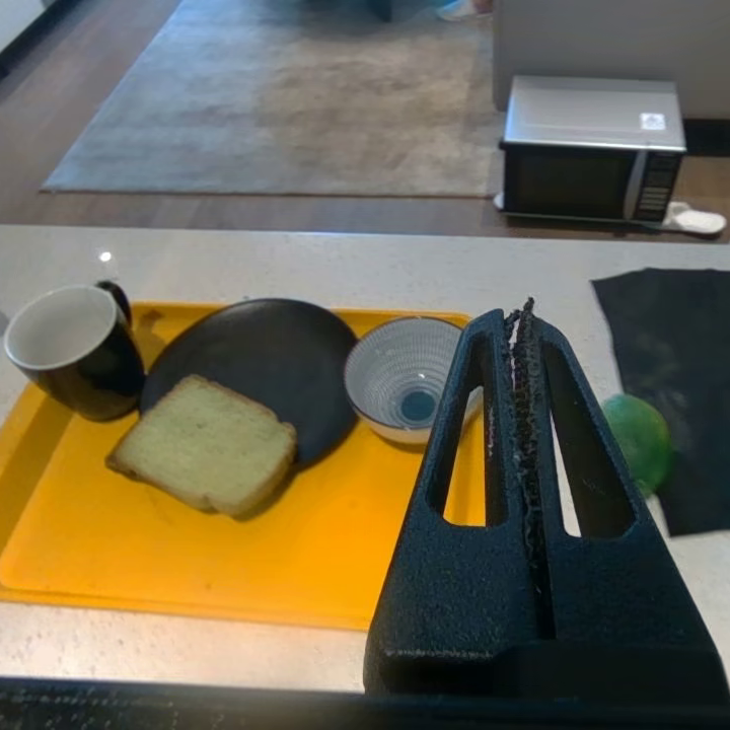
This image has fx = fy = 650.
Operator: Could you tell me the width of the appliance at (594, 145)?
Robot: The appliance at (594, 145) has a width of 1.5 ft.
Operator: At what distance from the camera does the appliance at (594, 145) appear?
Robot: The depth at the appliance at (594, 145) is 5.5 ft.
